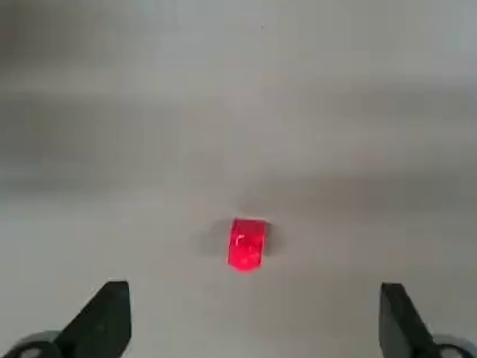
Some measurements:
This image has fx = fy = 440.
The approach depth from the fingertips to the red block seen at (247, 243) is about 23 centimeters.
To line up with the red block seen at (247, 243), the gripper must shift left.
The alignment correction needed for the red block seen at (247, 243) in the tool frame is 3 centimeters left and 7 centimeters down.
